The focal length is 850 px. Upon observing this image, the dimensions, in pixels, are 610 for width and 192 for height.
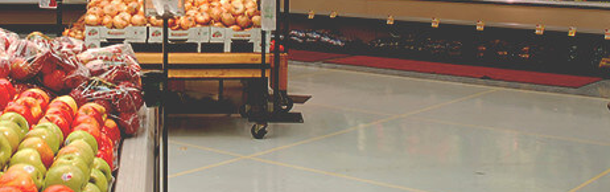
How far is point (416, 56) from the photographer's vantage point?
1029cm

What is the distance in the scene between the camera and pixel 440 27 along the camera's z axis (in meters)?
10.3

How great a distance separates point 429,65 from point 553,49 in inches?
51.4

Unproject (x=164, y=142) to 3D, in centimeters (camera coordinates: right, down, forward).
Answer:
(-37, 12, 225)

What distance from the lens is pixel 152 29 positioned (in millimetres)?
6307

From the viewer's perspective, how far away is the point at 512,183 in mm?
5116

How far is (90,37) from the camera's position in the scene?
627cm

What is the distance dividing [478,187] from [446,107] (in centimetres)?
260

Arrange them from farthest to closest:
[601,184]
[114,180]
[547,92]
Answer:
1. [547,92]
2. [601,184]
3. [114,180]

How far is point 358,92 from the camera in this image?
8294 millimetres

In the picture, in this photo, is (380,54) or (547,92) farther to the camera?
(380,54)

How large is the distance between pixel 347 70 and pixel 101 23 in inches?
155

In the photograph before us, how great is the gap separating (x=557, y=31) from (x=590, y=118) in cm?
211

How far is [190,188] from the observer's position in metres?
4.74

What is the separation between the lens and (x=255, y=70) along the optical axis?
6.40 meters

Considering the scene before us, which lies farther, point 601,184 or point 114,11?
point 114,11

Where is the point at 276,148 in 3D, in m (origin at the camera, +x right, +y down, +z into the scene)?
(-0.20, 0.36, 5.83)

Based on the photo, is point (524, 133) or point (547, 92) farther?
point (547, 92)

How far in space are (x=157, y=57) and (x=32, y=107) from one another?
10.5 ft

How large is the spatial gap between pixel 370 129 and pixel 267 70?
94 cm

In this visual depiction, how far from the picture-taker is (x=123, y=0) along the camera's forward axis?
21.4 ft

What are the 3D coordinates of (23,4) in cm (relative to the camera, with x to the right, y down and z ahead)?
(-391, -127, 1148)

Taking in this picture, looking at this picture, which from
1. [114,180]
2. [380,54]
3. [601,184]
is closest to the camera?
[114,180]
